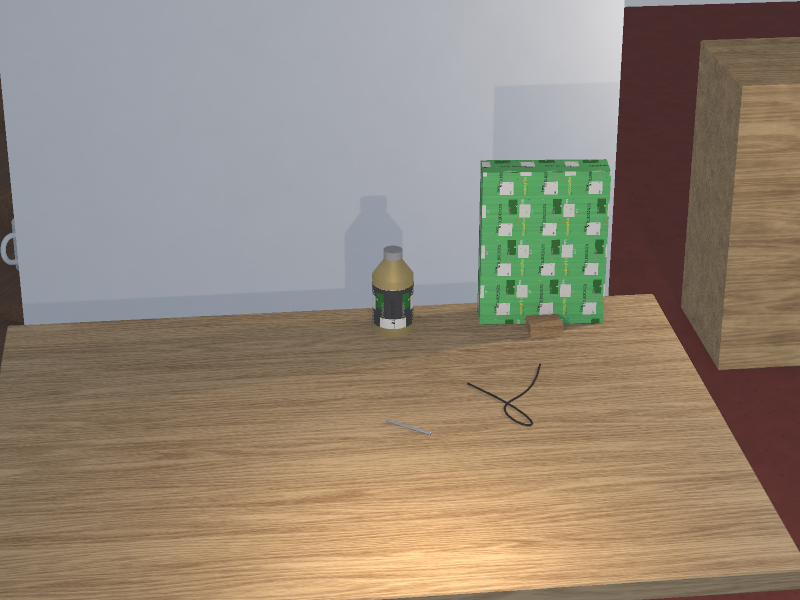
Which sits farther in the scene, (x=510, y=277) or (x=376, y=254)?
(x=376, y=254)

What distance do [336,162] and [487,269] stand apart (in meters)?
0.473

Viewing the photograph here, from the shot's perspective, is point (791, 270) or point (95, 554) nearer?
point (95, 554)

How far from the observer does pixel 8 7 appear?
3.040 metres

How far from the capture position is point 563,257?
2.869 metres

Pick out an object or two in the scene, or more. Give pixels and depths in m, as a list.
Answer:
- box [543,240]: 2.855 m
- block [544,326]: 2.866 m

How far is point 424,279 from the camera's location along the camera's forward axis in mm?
3344

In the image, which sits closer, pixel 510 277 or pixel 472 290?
pixel 510 277

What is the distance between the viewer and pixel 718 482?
2479 mm

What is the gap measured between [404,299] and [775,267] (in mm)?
1795

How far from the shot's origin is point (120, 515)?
240.1 centimetres

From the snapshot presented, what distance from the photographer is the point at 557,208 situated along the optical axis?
9.294ft

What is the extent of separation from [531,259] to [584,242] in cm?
8.7

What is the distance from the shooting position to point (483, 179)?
2.809 m

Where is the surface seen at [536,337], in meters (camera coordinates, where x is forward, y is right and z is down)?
(2.872, 0.214, 0.059)

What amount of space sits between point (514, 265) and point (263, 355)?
417 mm

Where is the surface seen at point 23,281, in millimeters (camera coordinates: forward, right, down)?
(3252, -668, -33)

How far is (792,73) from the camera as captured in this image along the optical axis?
4.281 metres
